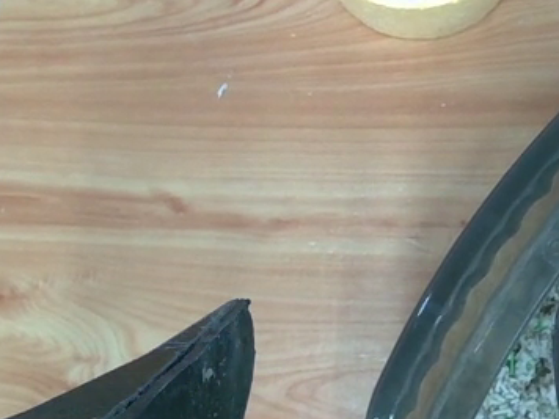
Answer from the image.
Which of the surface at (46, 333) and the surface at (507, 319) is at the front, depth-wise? The surface at (507, 319)
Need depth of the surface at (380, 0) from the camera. 30.8 centimeters
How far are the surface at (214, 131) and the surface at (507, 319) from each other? 20.5 centimeters
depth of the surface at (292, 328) 33.9 centimeters
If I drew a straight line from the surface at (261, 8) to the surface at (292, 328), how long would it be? 16.7 centimeters
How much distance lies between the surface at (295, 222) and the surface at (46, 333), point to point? 14.3 centimeters
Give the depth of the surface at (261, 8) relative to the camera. 36.6 centimeters
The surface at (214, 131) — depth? 36.4 centimeters
